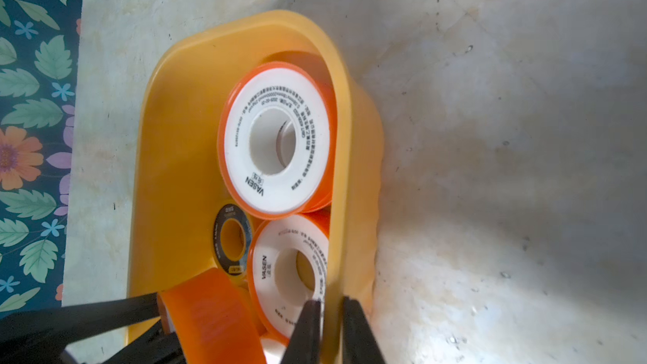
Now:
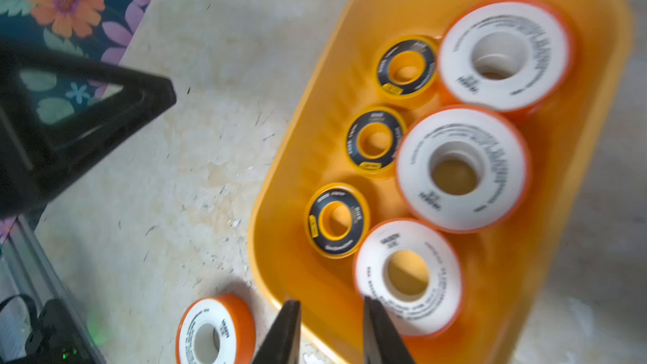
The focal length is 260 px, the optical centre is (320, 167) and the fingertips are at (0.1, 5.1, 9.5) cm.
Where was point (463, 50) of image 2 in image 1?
[242, 142]
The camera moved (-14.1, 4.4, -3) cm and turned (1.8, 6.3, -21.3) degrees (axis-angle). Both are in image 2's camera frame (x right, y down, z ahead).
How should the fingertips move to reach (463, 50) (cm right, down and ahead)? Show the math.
In image 1: (242, 142)
Lens distortion: small
Corrected for the turn = (242, 142) rotated by (-1.8, -6.3, 21.3) degrees = (224, 116)
Disparity in x = 224 - 463 = -239 px
Pixels from centre = 224 - 320 = -96 px
Depth = (focal length × move right - pixels from centre × move ahead) / disparity = (260 × (-14.1) - (-96) × (-3)) / (-239) = (-3666 - 288) / (-239) = -3954 / (-239) = 16.5 cm
Right of the camera ≈ 9.0 cm
Down from the camera ≈ -7.0 cm
From the fingertips = (right, down, depth) - fingertips = (9.0, -7.0, 16.5) - (0.1, 5.1, 9.5) = (8.9, -12.1, 7.0) cm
Between the fingers? no
